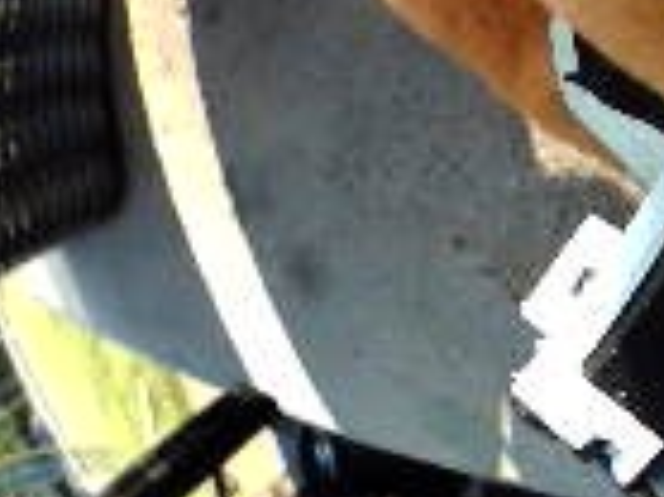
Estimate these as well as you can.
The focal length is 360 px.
camera distance: the point at <417, 255> less than the point at <217, 164>? Answer yes or no. yes
Is the point at <169, 217> or is the point at <513, 241> the farther one from the camera? Tell me briefly. The point at <169, 217> is further away.
Out of the point at <246, 308> and the point at <236, 379>, which is closer in? Tell me briefly. That's the point at <246, 308>.
What is the direct line distance between the point at <480, 150> and the point at <217, 164>? Report lengths in cm. Round it. Tell me briefly. They're about 12 cm apart.
Calculate the distance from the point at <417, 255> to the point at <246, 308>. Report lengths in cm. Round it. Tell me briefly. Roughly 11 cm in a straight line.
Measure how far the point at <513, 241> and the point at <169, 217> are from each other. Report lengths in cm. Round it. Tell me briefly. It's about 19 cm.
Find the distance between the point at <480, 150> and the camera. Report lengths in cm. Round it. Tell me briefly. Maybe 10 cm.
